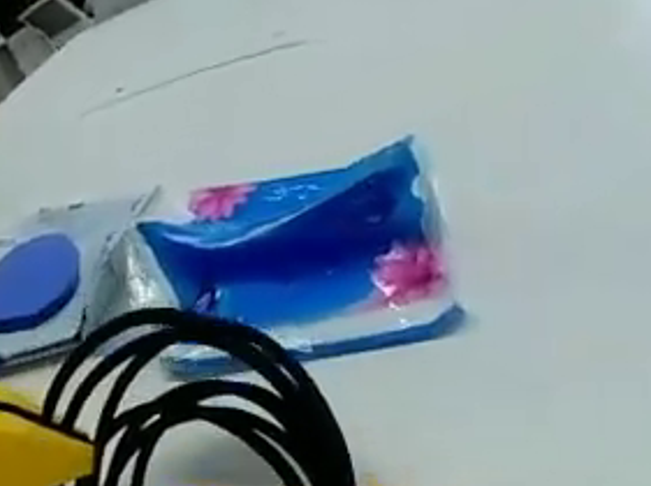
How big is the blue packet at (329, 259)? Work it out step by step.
Actual size ≈ 12.6 cm
Opposite edges: (159, 302), (442, 232)
Apparent size = √((442 − 159)² + (302 − 232)²) = 292 px
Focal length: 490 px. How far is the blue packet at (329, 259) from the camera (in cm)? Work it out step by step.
Depth = focal length × actual size / apparent size = 490 × 12.6 / 292 = 21.1 cm
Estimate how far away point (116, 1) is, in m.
1.00
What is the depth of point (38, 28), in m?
2.38
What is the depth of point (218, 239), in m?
0.20
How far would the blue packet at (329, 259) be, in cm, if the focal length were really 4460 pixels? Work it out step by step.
Depth = focal length × actual size / apparent size = 4460 × 12.6 / 292 = 192.5 cm
